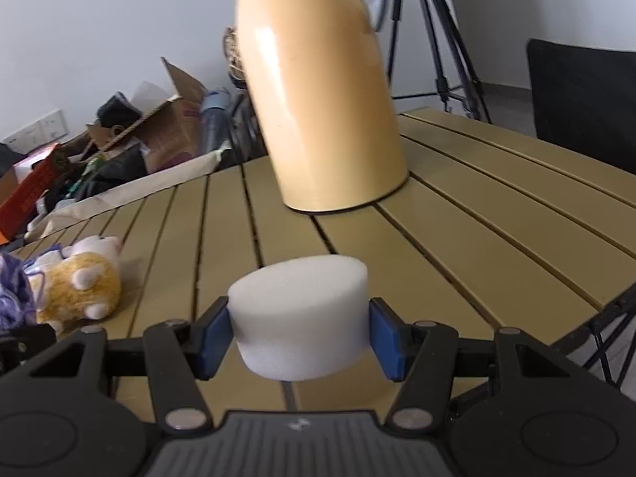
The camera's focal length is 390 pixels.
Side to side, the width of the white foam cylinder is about 4.5cm.
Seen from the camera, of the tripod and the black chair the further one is the tripod.
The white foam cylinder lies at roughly 11.4cm from the camera.
